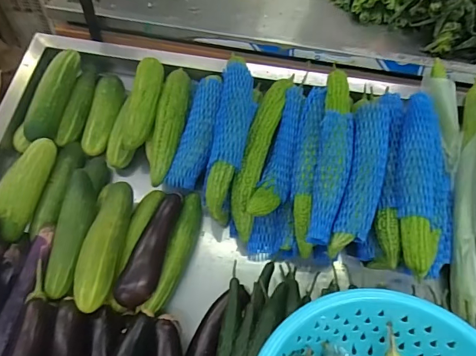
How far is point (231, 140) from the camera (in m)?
0.72
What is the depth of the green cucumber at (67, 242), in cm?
66.8
